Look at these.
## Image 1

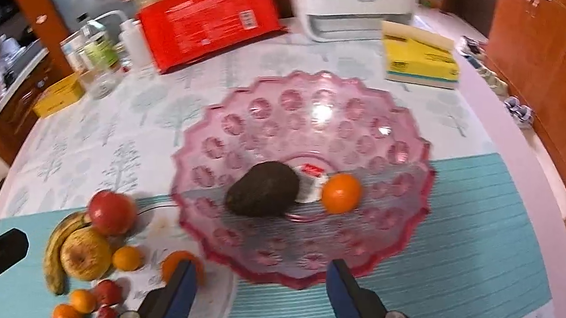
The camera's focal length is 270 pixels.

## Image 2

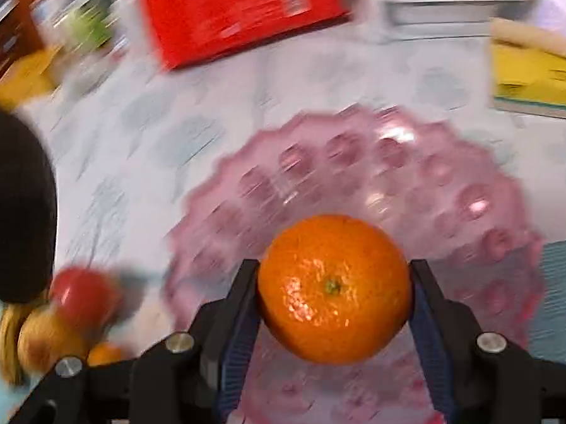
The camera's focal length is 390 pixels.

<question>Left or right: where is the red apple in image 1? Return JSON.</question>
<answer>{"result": "left"}</answer>
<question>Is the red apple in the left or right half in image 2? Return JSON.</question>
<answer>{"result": "left"}</answer>
